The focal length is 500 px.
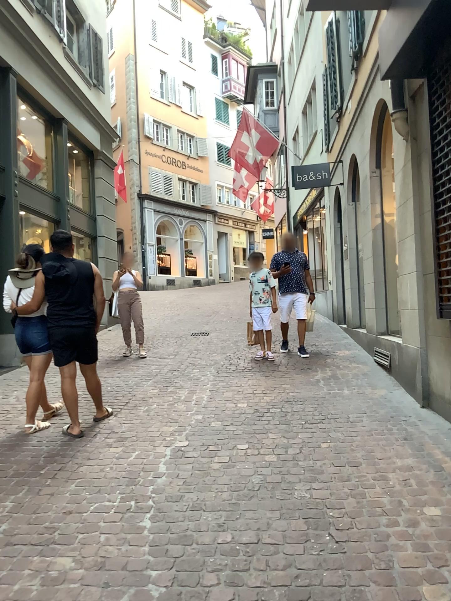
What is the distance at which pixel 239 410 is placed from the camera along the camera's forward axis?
4363 millimetres

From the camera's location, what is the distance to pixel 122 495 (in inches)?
112

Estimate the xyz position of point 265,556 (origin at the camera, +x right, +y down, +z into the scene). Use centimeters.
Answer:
(18, 116, 221)

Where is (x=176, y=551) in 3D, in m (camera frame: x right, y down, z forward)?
(-0.22, 1.17, 2.27)

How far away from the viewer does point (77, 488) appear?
9.77 feet

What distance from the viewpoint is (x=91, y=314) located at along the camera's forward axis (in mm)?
4074

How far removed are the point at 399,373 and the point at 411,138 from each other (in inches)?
84.1

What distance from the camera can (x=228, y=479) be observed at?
3.00 meters

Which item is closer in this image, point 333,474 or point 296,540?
point 296,540

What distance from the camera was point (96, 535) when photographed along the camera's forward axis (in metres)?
2.44

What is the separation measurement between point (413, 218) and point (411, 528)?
2.70 meters

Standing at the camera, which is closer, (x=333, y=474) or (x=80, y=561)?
(x=80, y=561)

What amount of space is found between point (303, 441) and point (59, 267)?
7.54 feet

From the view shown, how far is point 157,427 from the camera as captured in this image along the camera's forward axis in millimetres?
4035

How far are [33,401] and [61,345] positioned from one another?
2.02ft

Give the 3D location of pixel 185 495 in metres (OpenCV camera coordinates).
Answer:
(-0.22, 1.13, 2.81)

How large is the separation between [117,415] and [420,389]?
8.62ft

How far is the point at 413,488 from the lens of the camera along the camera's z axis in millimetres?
2738

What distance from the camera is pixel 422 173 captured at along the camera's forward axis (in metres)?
4.13

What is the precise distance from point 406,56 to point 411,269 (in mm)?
1704
